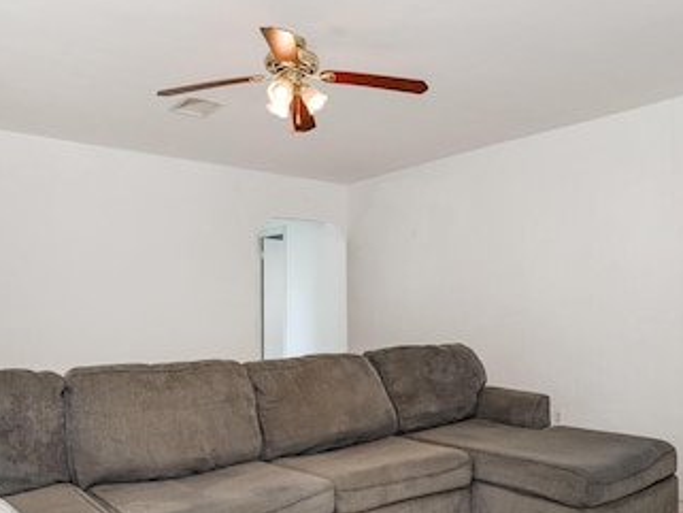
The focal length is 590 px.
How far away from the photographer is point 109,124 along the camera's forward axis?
4.37 metres

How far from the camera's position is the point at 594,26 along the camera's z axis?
9.08 ft

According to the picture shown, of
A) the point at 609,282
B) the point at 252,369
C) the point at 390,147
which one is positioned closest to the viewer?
the point at 252,369

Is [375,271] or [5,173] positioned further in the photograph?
[375,271]

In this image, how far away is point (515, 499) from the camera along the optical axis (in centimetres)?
275

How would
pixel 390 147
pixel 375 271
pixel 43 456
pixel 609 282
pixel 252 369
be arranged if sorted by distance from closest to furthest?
pixel 43 456 < pixel 252 369 < pixel 609 282 < pixel 390 147 < pixel 375 271

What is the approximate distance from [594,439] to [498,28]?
2.13m

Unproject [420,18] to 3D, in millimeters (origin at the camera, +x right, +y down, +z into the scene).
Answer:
(359, -1050, 2703)

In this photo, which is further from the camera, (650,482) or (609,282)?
(609,282)

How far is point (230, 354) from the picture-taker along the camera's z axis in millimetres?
5519

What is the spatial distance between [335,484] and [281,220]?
3.86 meters

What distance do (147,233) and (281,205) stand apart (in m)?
1.40

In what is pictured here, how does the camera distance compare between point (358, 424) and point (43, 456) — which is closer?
point (43, 456)

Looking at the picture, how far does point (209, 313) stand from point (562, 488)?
11.9ft

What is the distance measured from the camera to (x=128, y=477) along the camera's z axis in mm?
2449

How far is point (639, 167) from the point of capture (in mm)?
3848

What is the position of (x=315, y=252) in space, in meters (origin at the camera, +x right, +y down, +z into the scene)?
(-0.27, -0.03, 6.77)

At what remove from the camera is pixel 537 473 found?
2.66 meters

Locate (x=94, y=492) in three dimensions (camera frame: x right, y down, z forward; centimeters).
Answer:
(-99, 96, 235)

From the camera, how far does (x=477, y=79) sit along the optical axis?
343 cm

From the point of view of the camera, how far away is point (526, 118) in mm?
4143

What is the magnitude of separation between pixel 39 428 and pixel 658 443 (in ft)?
9.65

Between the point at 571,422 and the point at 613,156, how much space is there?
1886 mm
